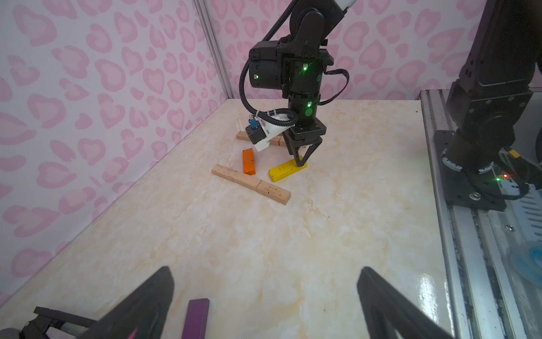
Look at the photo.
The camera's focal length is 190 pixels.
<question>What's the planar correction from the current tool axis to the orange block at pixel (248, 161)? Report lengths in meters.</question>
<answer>0.044 left / 0.122 down</answer>
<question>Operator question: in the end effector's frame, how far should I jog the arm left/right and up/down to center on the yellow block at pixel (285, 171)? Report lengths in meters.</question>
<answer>0.048 right / 0.121 down</answer>
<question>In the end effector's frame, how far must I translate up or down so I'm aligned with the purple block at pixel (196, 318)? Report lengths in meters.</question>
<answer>0.219 down</answer>
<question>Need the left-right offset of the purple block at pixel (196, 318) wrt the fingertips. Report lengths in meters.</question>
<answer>0.100 left</answer>
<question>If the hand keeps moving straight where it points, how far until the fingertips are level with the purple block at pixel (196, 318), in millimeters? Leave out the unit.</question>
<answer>91</answer>
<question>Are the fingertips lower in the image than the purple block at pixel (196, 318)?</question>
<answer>no</answer>
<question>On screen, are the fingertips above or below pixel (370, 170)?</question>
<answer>below</answer>
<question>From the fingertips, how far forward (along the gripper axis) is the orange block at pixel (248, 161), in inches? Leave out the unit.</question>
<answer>15.3</answer>
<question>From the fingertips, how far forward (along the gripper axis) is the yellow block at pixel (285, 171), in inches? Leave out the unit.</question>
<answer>13.1</answer>
